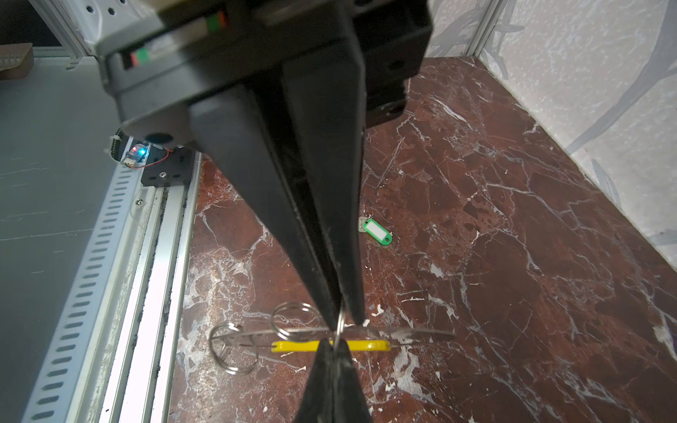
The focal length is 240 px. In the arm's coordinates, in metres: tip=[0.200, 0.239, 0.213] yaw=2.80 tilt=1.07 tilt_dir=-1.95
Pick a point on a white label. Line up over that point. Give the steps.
White label: pixel (379, 231)
Where the gripper would land: (314, 373)
Error right in the picture ≈ 0.092 m
Error up in the picture ≈ 0.169 m
Picture right, in the arm's axes = (cos(yaw), sin(yaw)) = (cos(2.80), sin(2.80)) = (-0.942, 0.335)
Picture up, in the arm's axes = (-sin(yaw), cos(yaw)) = (-0.335, -0.942)
Move = error right × picture right + error up × picture up = 0.092 × (-0.942, 0.335) + 0.169 × (-0.335, -0.942) = (-0.143, -0.128) m
New position = tip + move = (0.200, 0.239) + (-0.143, -0.128) = (0.057, 0.111) m
Distance to move = √((-0.143)² + (-0.128)²) = 0.192 m
Lined up already (within 0.02 m)? 0.192 ≥ 0.02, so no
